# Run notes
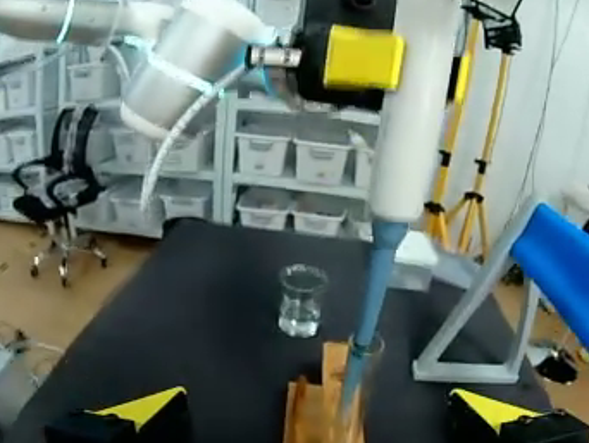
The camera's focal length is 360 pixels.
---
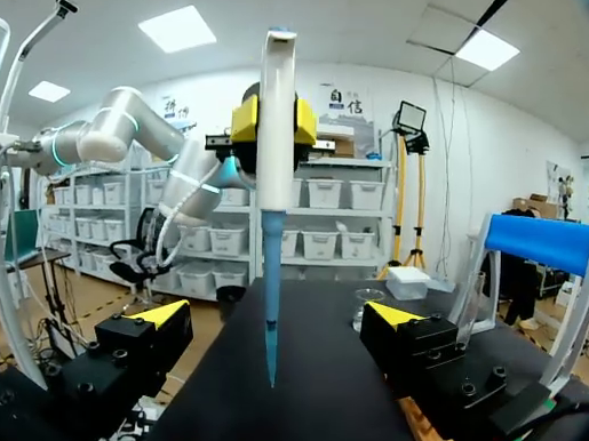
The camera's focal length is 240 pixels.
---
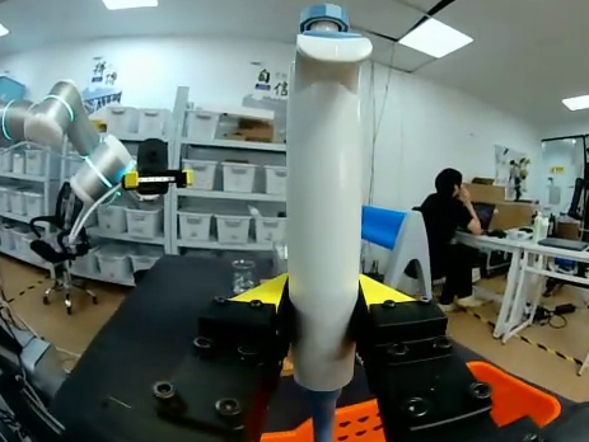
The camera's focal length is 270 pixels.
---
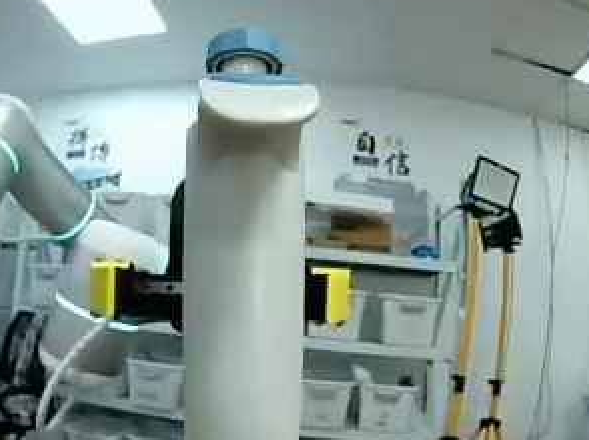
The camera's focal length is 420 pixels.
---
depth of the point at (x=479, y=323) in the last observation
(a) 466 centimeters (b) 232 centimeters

(b)

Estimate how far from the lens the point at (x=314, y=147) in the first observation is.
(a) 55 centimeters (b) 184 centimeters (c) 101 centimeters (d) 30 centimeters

(b)

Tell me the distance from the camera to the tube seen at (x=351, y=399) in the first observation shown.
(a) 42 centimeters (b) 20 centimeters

(b)

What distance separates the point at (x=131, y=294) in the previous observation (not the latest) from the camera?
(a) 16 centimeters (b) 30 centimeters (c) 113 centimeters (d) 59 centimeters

(d)

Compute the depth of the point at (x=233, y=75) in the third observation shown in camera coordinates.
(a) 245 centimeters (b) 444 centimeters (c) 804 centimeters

(a)

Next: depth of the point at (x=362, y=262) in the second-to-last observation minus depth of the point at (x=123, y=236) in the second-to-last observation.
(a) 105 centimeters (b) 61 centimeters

(a)

